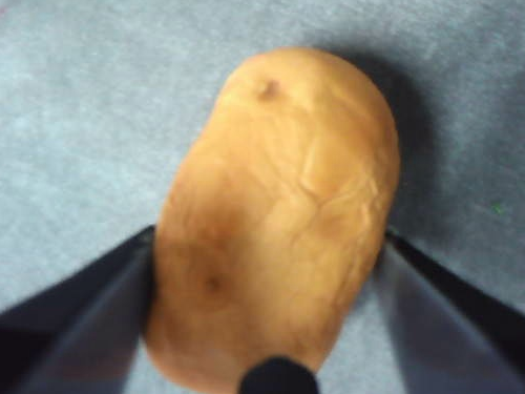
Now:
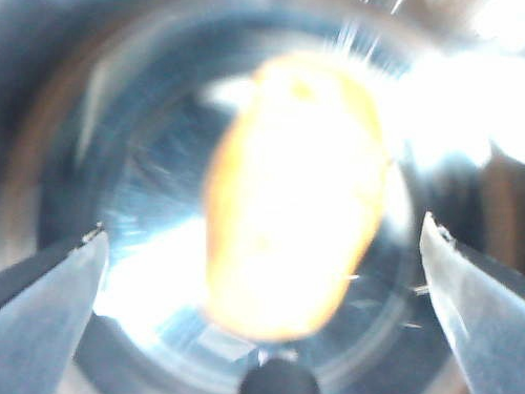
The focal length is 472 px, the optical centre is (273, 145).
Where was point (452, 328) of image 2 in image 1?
on the gripper
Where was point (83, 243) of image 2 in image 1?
on the gripper
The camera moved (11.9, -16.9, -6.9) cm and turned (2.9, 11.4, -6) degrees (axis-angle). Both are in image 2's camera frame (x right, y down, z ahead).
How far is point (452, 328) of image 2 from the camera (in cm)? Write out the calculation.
In image 1: it moves with the camera, so can't triangulate
Depth ≈ 11.9 cm
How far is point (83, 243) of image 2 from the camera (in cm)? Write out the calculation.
In image 1: it moves with the camera, so can't triangulate
Depth ≈ 11.4 cm
